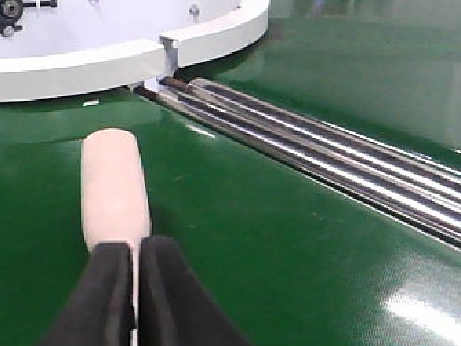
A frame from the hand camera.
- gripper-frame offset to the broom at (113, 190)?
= left 8 millimeters / down 112 millimeters / forward 255 millimeters
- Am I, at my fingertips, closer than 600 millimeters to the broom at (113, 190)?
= yes
